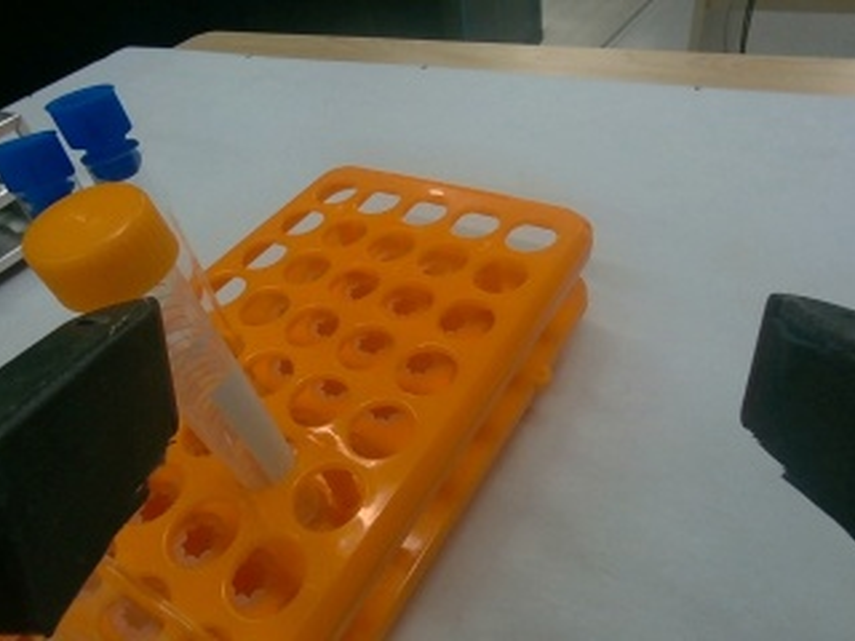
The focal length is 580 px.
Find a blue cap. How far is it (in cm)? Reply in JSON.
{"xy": [89, 113], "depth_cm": 13.4}
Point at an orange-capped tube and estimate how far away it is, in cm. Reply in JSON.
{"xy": [100, 241], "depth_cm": 8.6}
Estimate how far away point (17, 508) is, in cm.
5.7
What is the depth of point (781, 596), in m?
0.15
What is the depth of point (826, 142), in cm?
29.1
